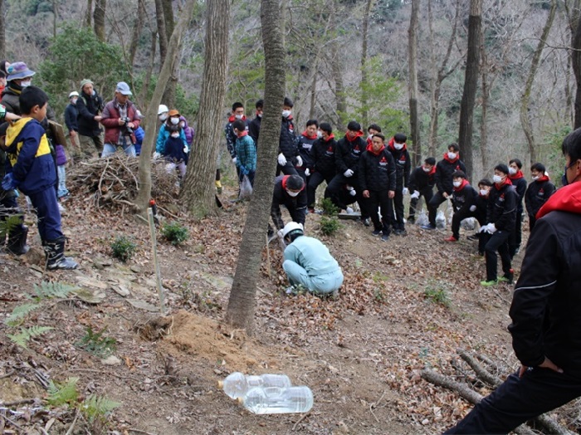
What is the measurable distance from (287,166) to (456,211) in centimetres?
461

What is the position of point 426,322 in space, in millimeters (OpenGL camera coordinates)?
(2171, -1680, -8734)

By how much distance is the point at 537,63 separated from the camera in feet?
66.8

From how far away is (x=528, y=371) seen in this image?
3.55 meters

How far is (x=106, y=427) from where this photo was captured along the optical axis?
4.00 m

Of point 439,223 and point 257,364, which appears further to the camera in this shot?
point 439,223

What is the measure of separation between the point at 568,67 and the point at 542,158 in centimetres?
565

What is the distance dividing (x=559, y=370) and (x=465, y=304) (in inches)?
289

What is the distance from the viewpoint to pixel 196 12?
23766 mm

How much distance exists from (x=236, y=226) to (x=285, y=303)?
2.85 m

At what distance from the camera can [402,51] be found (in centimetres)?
3212

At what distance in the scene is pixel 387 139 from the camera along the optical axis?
1051 inches

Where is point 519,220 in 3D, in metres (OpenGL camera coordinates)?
(5.36, -0.07, -12.74)

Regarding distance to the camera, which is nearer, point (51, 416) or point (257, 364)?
point (51, 416)

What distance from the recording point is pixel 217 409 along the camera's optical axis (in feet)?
15.6

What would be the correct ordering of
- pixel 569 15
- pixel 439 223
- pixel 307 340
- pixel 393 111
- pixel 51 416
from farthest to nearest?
pixel 393 111
pixel 569 15
pixel 439 223
pixel 307 340
pixel 51 416

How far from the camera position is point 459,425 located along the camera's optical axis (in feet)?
12.3

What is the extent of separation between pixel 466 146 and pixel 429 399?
10.9 meters

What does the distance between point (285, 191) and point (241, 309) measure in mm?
3712

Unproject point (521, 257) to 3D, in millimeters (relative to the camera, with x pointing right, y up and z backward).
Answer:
(5633, -981, -13305)

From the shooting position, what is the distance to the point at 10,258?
21.3ft

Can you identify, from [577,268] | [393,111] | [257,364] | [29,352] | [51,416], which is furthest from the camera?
[393,111]
